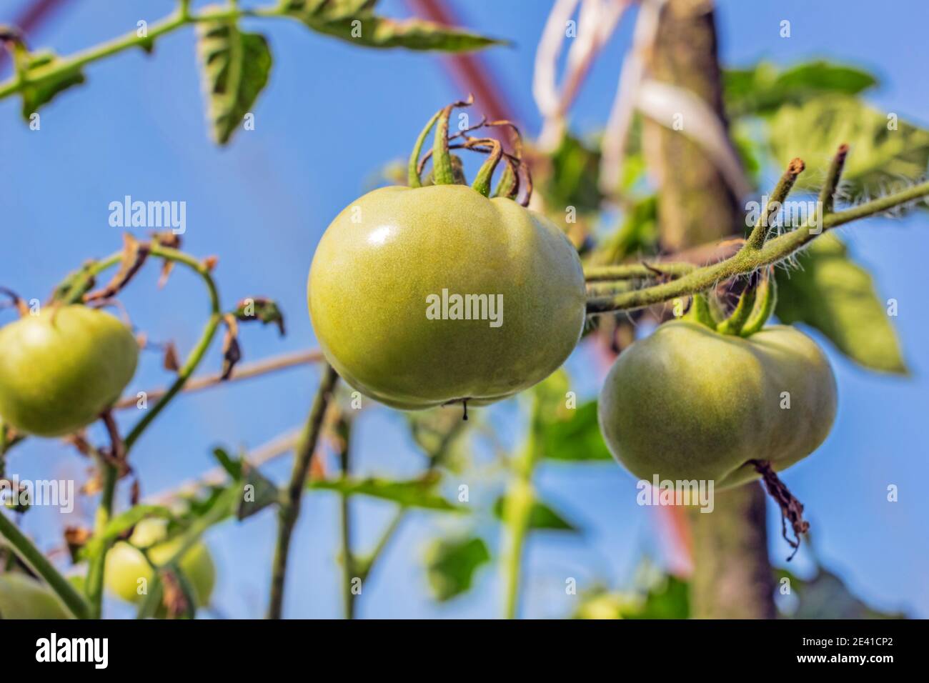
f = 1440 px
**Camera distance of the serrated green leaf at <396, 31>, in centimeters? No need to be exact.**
49 cm

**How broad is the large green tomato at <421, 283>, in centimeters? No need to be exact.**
7 cm

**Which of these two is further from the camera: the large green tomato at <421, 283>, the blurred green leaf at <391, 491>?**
the blurred green leaf

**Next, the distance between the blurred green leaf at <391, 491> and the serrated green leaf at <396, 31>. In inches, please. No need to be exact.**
7 in

